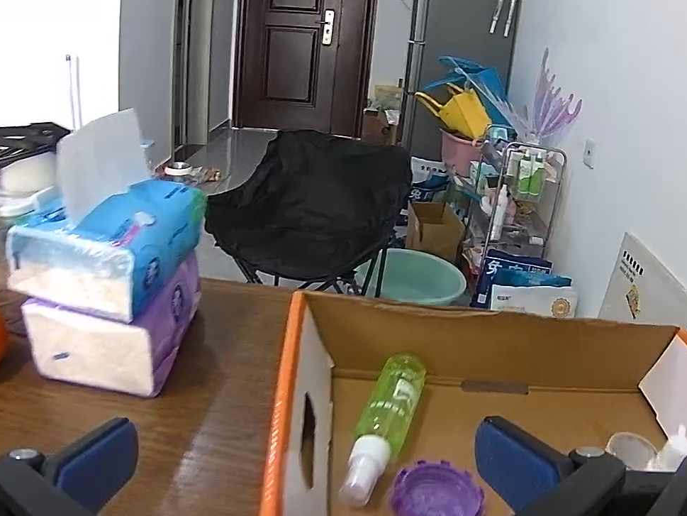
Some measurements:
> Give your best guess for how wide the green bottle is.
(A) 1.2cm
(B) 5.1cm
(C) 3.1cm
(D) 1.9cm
C
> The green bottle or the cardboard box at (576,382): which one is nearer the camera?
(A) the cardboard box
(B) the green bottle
B
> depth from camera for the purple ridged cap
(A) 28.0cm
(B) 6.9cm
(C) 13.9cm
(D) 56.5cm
A
